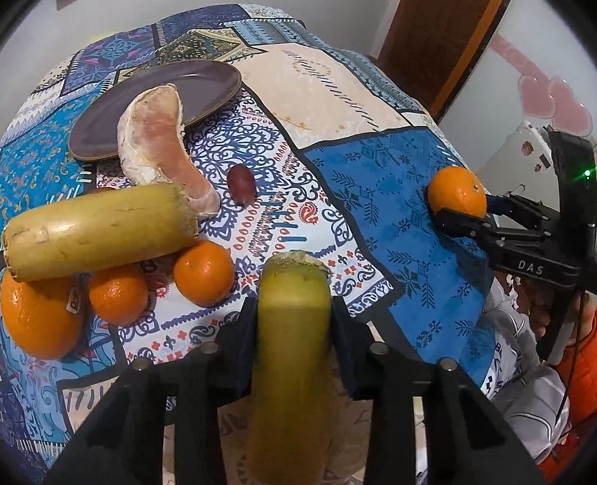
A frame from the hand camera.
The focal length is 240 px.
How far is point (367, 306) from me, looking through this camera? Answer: 0.132 meters
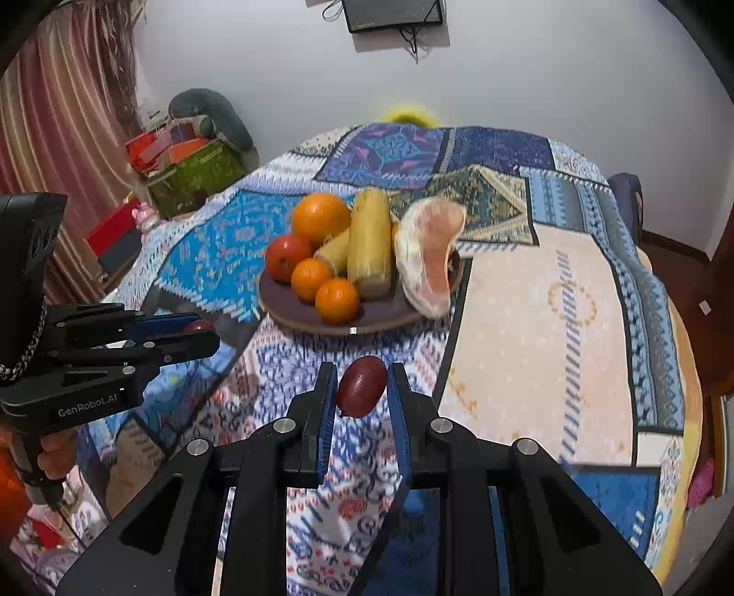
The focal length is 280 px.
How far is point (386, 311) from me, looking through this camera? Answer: 0.229 meters
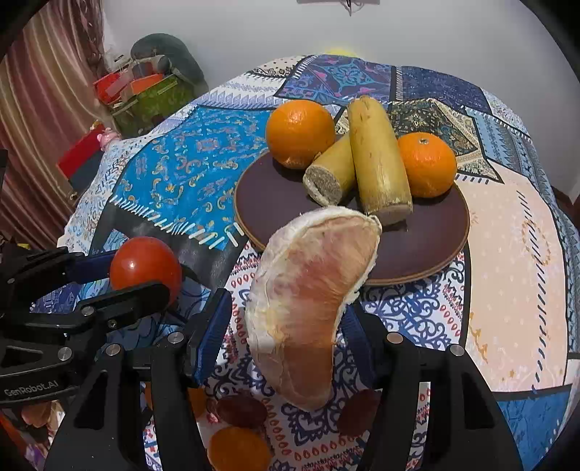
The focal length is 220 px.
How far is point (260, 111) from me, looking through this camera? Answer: 0.318 meters
